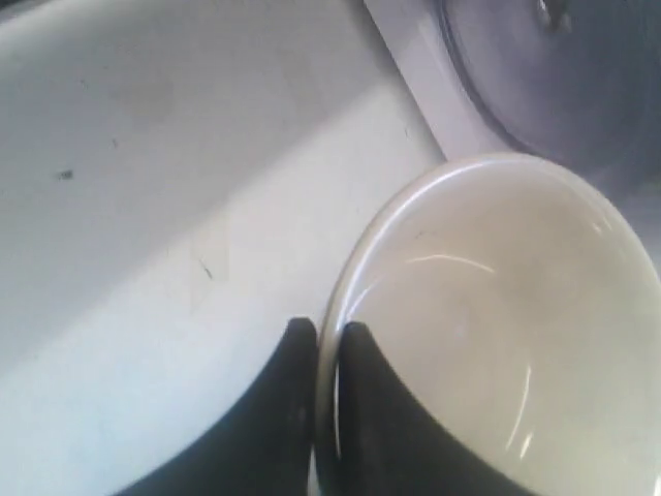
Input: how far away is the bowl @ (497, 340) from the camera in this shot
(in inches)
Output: roughly 6.3 in
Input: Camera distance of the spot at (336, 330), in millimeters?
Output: roughly 110 mm
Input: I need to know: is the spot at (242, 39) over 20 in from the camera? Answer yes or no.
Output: no
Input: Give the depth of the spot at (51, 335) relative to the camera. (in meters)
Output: roughly 0.220 m
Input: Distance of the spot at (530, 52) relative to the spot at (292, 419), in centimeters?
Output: roughly 34.2 cm
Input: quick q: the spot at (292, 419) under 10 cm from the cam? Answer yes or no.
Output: yes
